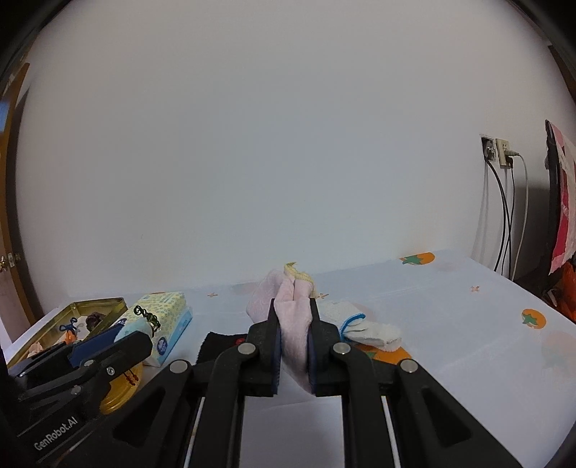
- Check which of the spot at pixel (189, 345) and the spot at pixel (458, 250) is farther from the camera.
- The spot at pixel (458, 250).
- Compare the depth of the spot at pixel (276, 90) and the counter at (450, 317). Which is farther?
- The spot at pixel (276, 90).
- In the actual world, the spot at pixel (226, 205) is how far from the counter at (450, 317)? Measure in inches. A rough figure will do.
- Approximately 17 inches.
